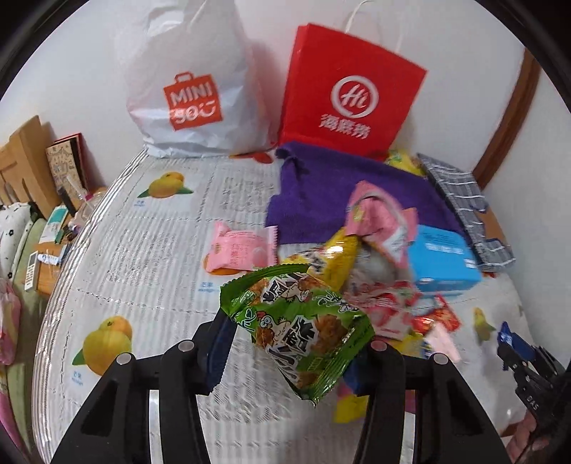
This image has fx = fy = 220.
Camera-relative depth: does the green chicken-snack packet move closer or farther to get to the red paper bag @ 349,92?
[A] closer
[B] farther
B
what sideways direction should the white Miniso plastic bag @ 185,89 move in to be centred in the image horizontally?
[A] right
[B] left
A
Hey, can you tell me whether the white Miniso plastic bag @ 185,89 is closer to the camera or farther from it than the green chicken-snack packet?
[A] farther
[B] closer
A
Which direction, right or left, would a robot push the green chicken-snack packet to get it to the white Miniso plastic bag @ 185,89?
[A] left
[B] right
A
The white Miniso plastic bag @ 185,89 is the target. Which way does the red paper bag @ 349,92 have to move in the image to reach it, right or left?
[A] left
[B] right
A
Compared with 2 cm, is the green chicken-snack packet narrower?
[A] Yes
[B] No
B
